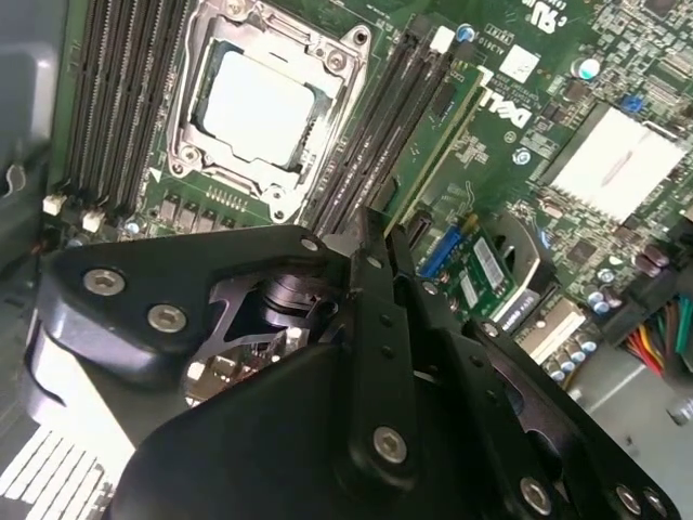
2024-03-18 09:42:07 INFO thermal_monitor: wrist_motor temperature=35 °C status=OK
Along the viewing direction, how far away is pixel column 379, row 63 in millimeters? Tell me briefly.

Pixel column 379, row 63 sits about 187mm away.

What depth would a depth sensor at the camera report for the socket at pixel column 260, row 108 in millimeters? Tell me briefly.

Close to 194mm.

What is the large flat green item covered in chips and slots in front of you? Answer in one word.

Motherboard

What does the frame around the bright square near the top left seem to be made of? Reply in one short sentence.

It seems to be made of metal.

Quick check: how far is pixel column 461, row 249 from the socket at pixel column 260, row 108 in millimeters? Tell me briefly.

~116mm

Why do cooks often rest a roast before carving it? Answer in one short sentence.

Resting helps the meat keep more of its juices when it is cut.

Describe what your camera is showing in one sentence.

A black gripper with silver screws reaches over a green computer circuit board that has long dark memory slots, a shiny square processor area and some coloured wires off to the right.

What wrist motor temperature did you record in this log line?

35 °C

